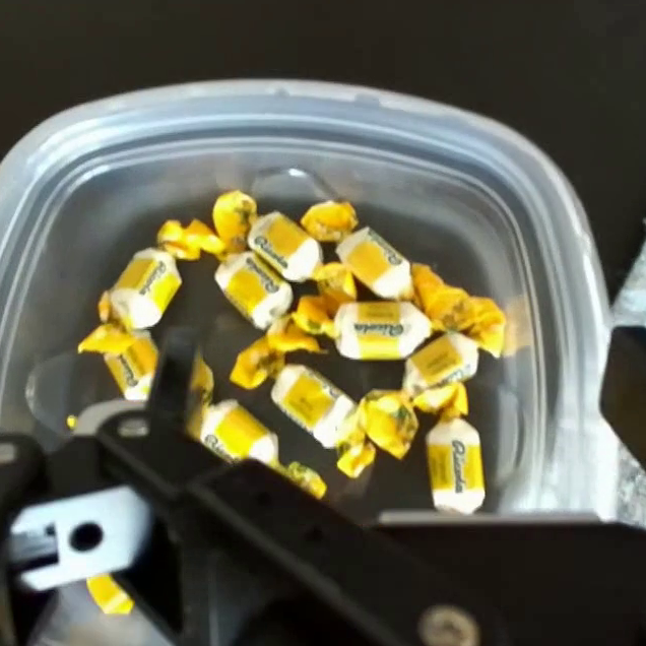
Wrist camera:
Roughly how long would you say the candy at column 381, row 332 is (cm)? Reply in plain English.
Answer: It measures roughly 3.0 cm.
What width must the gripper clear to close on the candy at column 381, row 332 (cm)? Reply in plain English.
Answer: Approximately 1.8 cm.
